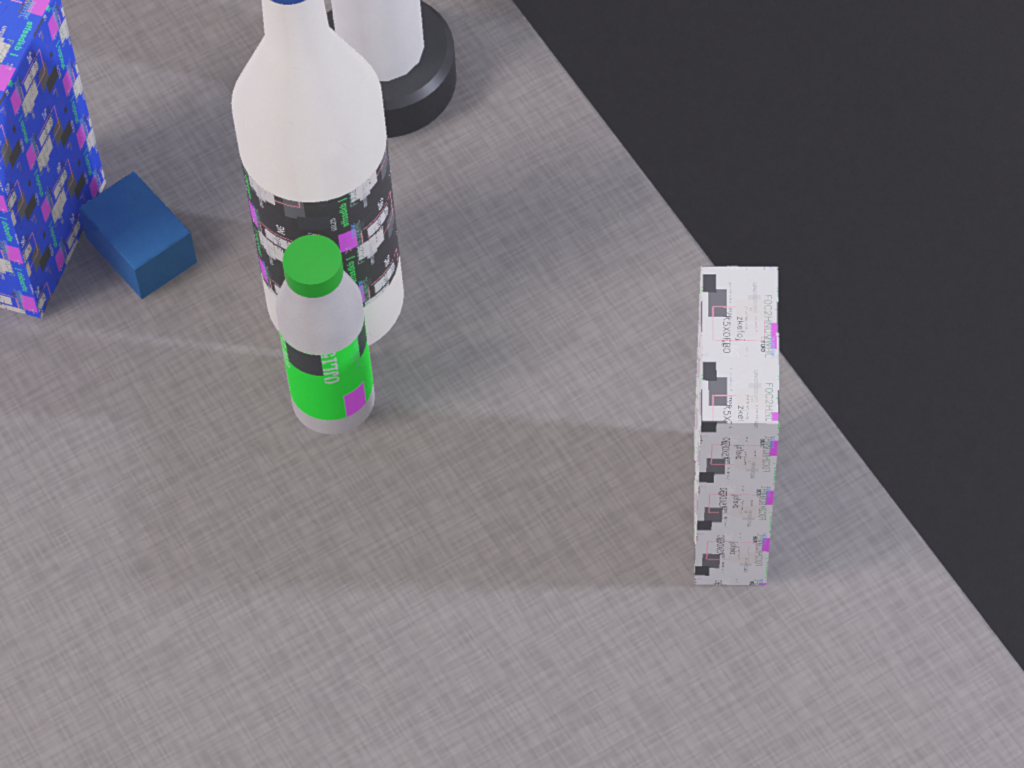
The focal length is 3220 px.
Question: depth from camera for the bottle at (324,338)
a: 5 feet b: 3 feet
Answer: a

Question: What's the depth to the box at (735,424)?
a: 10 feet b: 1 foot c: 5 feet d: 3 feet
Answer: c

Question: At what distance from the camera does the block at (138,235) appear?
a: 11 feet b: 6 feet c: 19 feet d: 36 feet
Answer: b

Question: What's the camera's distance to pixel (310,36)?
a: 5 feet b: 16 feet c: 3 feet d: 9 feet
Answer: a

